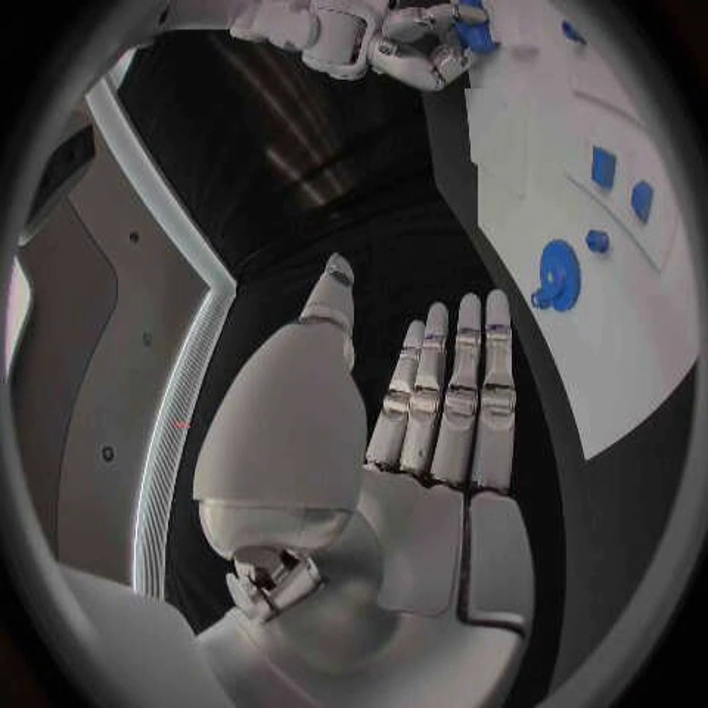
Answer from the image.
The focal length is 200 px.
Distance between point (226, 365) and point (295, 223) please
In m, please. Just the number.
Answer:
0.96
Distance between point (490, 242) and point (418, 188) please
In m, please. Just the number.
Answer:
0.99
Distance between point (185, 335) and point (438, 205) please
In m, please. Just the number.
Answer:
2.00
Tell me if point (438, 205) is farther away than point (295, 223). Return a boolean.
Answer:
False
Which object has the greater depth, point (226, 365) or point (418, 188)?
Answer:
point (226, 365)
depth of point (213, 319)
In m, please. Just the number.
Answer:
1.42
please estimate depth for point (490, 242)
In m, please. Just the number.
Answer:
0.31
